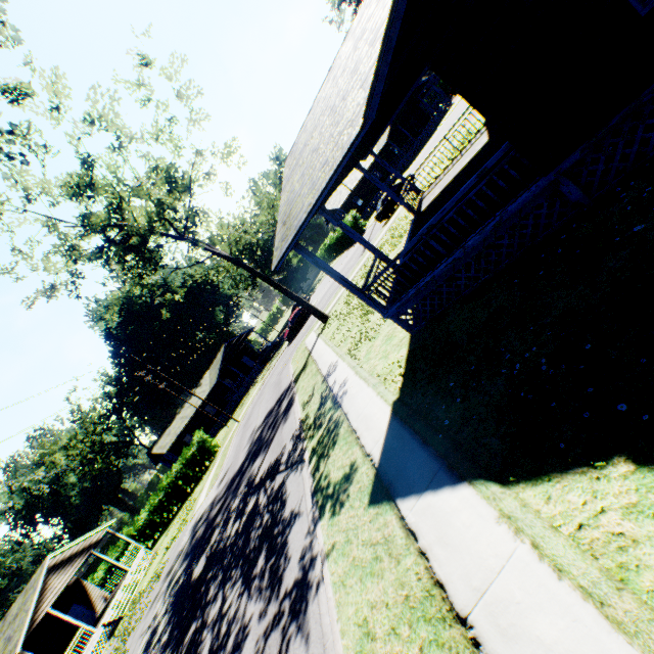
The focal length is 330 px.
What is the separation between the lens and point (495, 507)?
4195 millimetres

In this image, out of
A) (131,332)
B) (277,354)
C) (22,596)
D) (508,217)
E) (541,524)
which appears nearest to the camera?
(541,524)

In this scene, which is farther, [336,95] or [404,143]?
[404,143]

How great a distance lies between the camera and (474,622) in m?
3.60

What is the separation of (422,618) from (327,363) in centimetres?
1245

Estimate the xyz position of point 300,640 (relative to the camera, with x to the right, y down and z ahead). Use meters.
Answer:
(-0.48, 5.72, 5.97)

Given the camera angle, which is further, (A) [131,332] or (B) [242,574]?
(A) [131,332]

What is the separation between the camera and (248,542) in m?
11.1

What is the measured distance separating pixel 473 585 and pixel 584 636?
3.97 feet

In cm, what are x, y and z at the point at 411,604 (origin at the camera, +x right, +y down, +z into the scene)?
(113, 372, 438)

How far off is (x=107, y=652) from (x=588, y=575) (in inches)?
1148

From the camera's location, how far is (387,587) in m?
4.88

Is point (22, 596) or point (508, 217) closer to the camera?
point (508, 217)

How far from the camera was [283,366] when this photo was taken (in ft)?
99.3

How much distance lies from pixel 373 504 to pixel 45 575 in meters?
29.6

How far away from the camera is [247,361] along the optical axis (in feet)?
182

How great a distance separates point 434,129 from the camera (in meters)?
45.0

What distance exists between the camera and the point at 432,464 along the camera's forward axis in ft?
18.5

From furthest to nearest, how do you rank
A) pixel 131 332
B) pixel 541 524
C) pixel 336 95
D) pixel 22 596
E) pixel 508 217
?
1. pixel 131 332
2. pixel 22 596
3. pixel 336 95
4. pixel 508 217
5. pixel 541 524

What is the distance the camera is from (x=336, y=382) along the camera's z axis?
13141 mm

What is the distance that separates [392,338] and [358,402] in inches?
98.8

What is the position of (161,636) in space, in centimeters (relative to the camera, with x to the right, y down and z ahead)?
(-650, 1217, 1288)

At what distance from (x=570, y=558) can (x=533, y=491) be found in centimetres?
84
